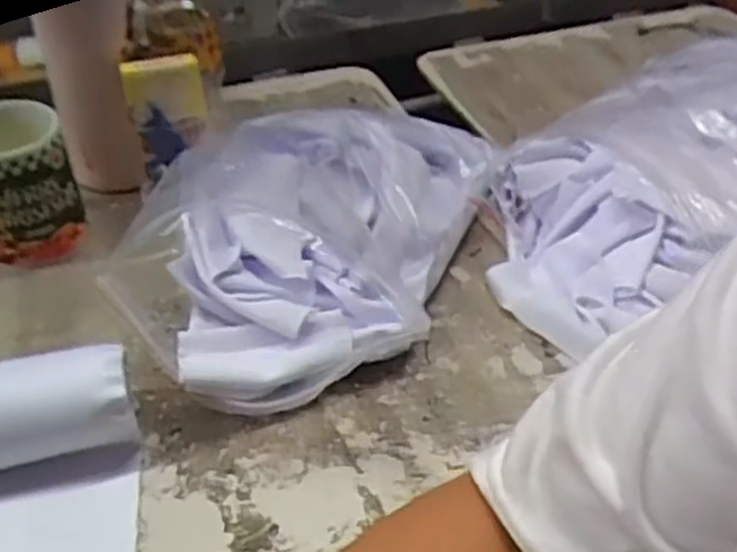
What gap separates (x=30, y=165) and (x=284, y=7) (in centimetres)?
37.9

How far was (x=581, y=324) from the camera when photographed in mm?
560

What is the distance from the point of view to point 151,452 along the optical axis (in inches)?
19.17

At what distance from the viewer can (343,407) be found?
50.9 cm

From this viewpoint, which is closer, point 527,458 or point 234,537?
point 527,458

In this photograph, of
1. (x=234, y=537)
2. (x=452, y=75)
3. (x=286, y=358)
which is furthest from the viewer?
(x=452, y=75)

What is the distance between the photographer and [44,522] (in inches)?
17.67

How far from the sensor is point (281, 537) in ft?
1.45

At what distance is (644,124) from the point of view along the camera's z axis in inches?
22.27

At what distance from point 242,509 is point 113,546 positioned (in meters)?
0.07

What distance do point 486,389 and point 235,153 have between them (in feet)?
0.76

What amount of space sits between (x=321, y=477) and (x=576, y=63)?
618 millimetres

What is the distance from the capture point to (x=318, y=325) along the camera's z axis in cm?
51.2

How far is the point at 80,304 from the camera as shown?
598 millimetres

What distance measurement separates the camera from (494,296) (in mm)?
580

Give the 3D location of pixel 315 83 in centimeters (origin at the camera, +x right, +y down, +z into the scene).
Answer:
(-5.5, -20.1, 85.3)

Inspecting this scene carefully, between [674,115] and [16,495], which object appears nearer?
[16,495]

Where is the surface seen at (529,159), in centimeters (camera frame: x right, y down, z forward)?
(12.7, -9.2, 64.3)

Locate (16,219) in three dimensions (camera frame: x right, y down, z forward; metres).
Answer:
(-0.255, -0.041, 0.592)

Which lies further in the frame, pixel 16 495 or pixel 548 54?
pixel 548 54

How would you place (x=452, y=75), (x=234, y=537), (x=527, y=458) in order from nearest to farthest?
(x=527, y=458)
(x=234, y=537)
(x=452, y=75)

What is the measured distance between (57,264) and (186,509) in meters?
0.25

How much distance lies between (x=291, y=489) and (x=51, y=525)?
13.3 cm
